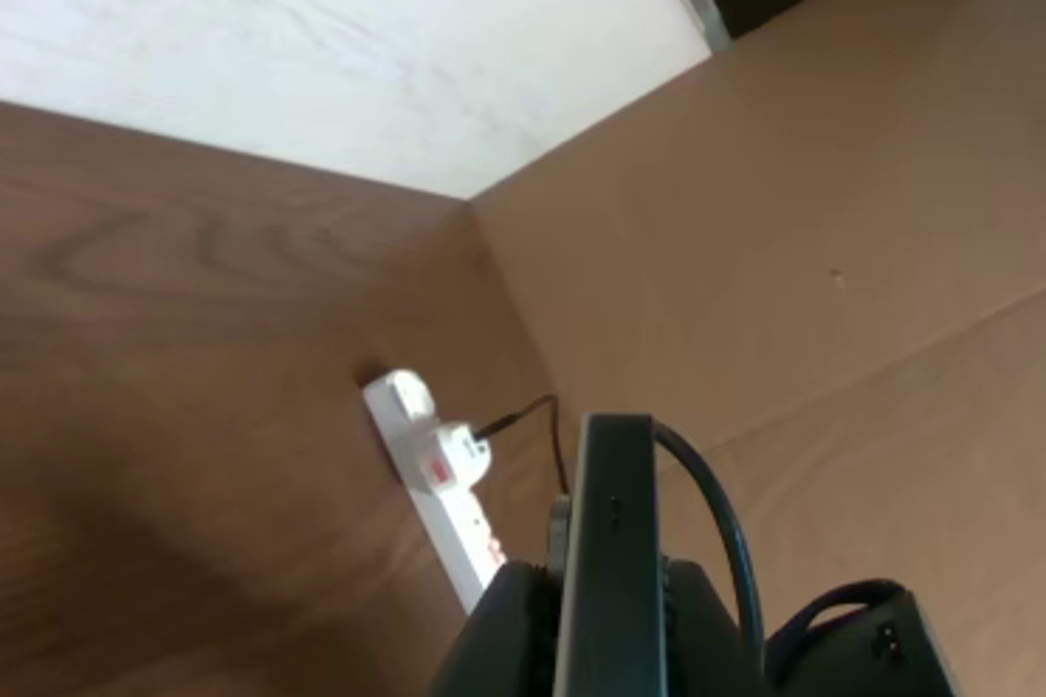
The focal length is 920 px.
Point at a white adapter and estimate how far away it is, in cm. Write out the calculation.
Position in the image: (441, 458)
Endpoints: (413, 499), (489, 462)
Size in the image = sqrt((489 - 413)^2 + (499 - 462)^2) = 85 px
True size: about 6.5 cm
Distance from the camera = focal length * true size / size in the image = 920 * 6.5 / 85 = 70.4 cm
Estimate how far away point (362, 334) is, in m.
0.775
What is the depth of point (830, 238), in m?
1.028
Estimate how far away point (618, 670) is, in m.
0.072
